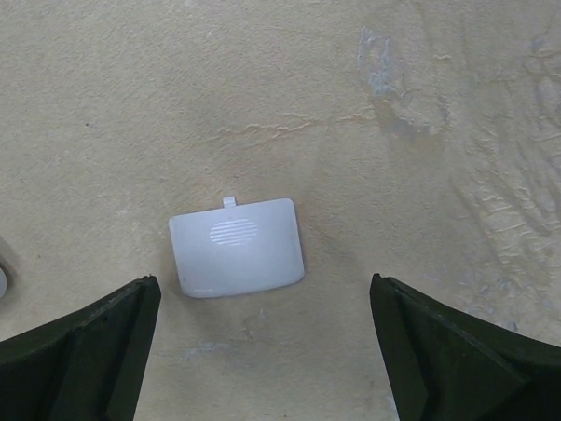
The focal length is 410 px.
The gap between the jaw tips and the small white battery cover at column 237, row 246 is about 1.7cm.
